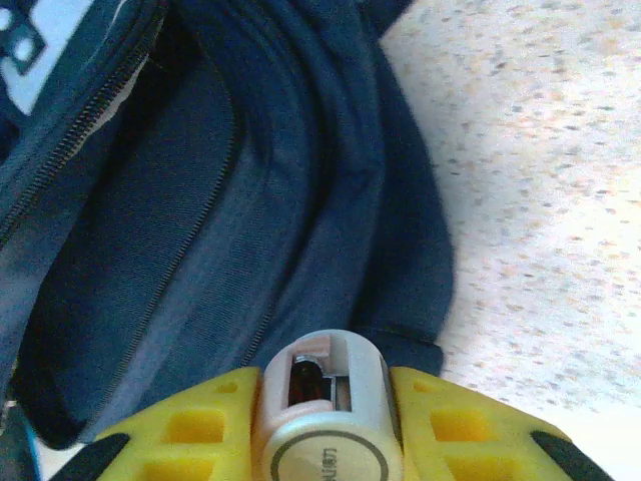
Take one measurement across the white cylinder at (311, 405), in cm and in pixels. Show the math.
Actual span ≈ 2.5 cm
Opposite edges: (258, 405), (394, 405)
Apparent span = 394 - 258 = 136 px
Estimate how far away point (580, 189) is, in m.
0.151
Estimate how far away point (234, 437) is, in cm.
6.2
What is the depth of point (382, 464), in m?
0.067
